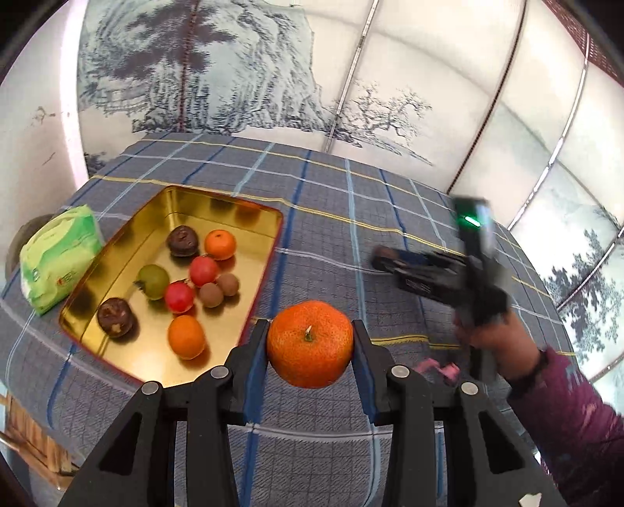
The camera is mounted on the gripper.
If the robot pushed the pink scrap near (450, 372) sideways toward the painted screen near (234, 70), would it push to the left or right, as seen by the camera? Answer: left
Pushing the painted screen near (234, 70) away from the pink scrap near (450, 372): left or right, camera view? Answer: left
